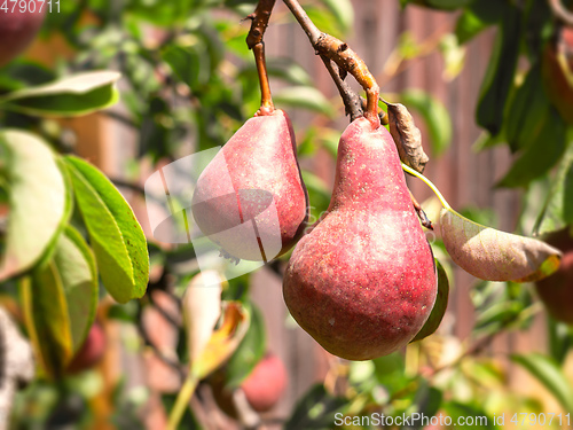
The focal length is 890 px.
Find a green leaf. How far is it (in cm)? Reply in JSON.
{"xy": [111, 232], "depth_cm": 39.9}
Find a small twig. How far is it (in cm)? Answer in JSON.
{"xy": [345, 91], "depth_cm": 34.7}
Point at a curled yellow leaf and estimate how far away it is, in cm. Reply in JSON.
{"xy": [496, 251], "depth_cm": 34.5}
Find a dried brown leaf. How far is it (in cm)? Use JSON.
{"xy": [407, 137], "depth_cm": 36.1}
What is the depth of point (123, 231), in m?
0.392
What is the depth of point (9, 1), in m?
0.581
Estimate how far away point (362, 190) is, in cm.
35.0
